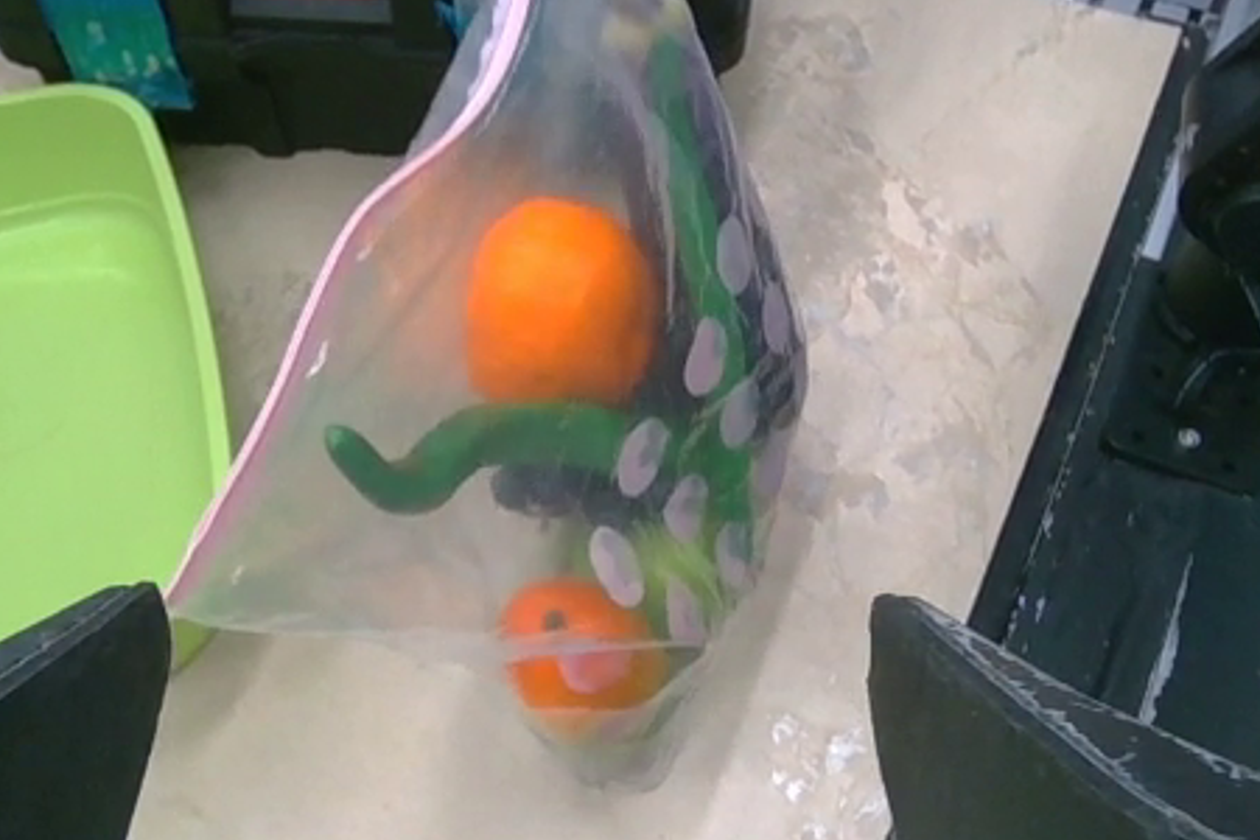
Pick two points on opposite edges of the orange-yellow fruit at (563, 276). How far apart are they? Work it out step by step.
True span ≈ 5.3 cm
Opposite edges: (560, 397), (565, 199)
Span in pixels = √((565 - 560)² + (397 - 199)²) = 198 px
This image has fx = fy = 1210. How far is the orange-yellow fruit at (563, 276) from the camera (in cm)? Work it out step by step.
Distance = focal length × true span / span in pixels = 1210 × 5.3 / 198 = 32.4 cm
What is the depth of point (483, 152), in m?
0.290
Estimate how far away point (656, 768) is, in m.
0.494
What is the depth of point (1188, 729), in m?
0.484
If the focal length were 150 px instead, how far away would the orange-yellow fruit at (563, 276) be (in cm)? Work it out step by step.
Distance = focal length × true span / span in pixels = 150 × 5.3 / 198 = 4.0 cm
